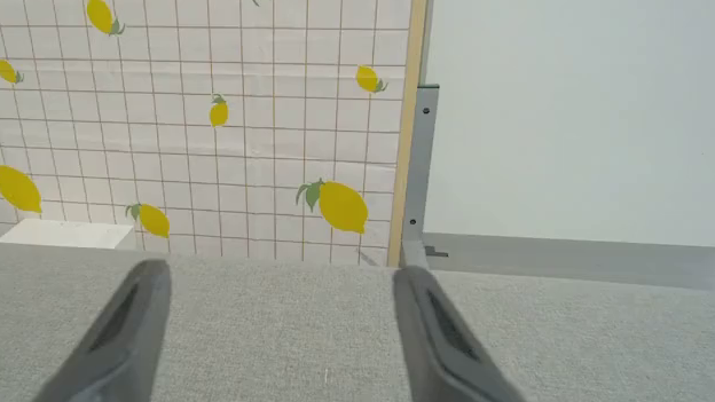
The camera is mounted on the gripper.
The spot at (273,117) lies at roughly 88.3 cm from the camera.
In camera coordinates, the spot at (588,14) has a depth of 99.1 cm.
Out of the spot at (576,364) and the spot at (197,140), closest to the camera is the spot at (576,364).
